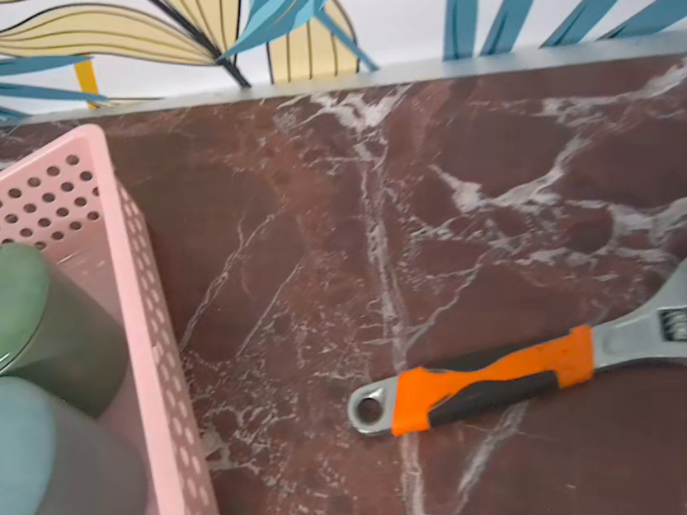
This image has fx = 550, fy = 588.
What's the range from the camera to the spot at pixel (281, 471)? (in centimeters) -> The camera is separated from the spot at pixel (281, 471) by 29.0 cm.
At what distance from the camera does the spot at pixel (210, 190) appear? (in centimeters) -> The z-distance from the camera to the spot at pixel (210, 190) is 40.0 cm.
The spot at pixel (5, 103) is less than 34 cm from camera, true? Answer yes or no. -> no
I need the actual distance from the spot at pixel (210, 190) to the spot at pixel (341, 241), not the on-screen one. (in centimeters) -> Measured in 3D, the distance from the spot at pixel (210, 190) to the spot at pixel (341, 241) is 11.3 cm.
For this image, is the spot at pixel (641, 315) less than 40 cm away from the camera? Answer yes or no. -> yes
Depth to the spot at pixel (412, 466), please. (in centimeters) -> The camera's distance to the spot at pixel (412, 466) comes out to 28.0 cm.
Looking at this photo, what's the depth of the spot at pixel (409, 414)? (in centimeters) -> The spot at pixel (409, 414) appears at a camera distance of 27.9 cm.
